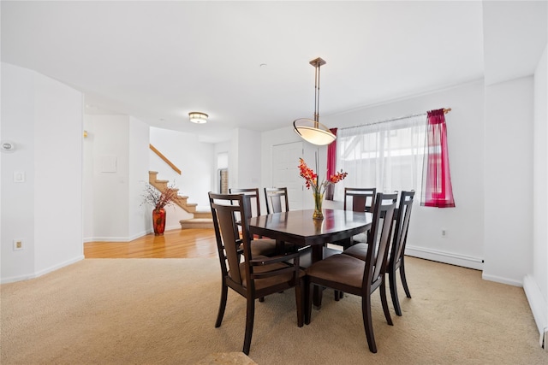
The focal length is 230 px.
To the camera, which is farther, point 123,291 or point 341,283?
point 123,291

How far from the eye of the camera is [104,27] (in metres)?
2.00

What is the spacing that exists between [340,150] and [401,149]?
105 cm

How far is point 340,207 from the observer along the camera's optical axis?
4.29 meters

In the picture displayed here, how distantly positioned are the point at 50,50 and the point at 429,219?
5.06 m

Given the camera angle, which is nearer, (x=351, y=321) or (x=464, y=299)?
(x=351, y=321)

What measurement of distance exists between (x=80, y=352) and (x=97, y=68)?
9.25 ft

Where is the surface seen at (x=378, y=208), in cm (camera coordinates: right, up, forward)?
(64, -16, 142)

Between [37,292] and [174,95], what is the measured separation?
2.85 meters

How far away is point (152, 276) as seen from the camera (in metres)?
2.78

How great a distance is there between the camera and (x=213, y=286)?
8.17ft

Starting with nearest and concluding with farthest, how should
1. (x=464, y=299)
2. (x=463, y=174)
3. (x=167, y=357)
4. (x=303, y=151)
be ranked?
(x=167, y=357), (x=464, y=299), (x=463, y=174), (x=303, y=151)

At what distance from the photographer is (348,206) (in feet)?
11.7

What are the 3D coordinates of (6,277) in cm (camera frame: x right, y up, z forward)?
(-301, -107, 261)

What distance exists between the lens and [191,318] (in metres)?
1.90

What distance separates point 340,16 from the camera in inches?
72.9

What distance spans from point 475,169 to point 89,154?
6.35m

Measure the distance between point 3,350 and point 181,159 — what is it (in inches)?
251

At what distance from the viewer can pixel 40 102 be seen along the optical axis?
2840mm

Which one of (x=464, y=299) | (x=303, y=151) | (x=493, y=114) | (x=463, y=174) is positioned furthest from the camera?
(x=303, y=151)

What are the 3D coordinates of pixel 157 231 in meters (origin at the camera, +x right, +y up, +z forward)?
(-2.49, -1.05, 4.99)

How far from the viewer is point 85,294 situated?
7.63 feet
